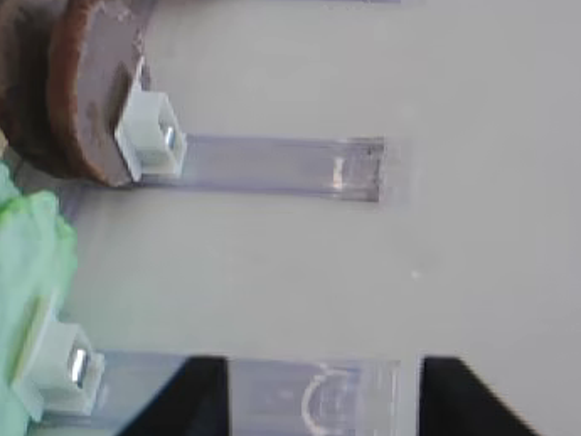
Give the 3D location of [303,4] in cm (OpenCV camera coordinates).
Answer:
(0.8, -12.7, 49.2)

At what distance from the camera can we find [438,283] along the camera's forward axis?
369 mm

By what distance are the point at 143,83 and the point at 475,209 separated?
0.575ft

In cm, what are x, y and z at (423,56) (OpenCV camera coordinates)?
(7.4, -9.0, 45.6)

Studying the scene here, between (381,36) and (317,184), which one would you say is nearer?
(317,184)

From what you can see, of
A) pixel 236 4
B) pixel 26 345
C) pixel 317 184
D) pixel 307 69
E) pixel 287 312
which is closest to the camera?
pixel 26 345

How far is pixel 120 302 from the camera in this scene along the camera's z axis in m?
0.381

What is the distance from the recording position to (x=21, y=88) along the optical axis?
14.19 inches

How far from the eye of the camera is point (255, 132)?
43.4 centimetres

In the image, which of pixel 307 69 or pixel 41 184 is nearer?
pixel 41 184

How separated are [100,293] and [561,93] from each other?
0.839ft

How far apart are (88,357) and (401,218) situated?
15.6 cm

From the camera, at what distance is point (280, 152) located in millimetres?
423

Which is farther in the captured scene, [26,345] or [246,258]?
[246,258]

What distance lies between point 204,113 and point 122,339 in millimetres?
137

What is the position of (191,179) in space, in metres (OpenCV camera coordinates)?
(-0.050, -0.019, 0.417)

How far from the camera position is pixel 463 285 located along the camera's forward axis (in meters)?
0.367

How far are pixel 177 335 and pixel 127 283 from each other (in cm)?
3.9

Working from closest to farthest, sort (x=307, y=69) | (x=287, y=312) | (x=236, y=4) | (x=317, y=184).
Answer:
(x=287, y=312), (x=317, y=184), (x=307, y=69), (x=236, y=4)

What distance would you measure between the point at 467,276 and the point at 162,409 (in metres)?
0.286

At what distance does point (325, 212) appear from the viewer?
1.309 feet

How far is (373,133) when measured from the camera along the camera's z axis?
0.426 m

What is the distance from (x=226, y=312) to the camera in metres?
0.372
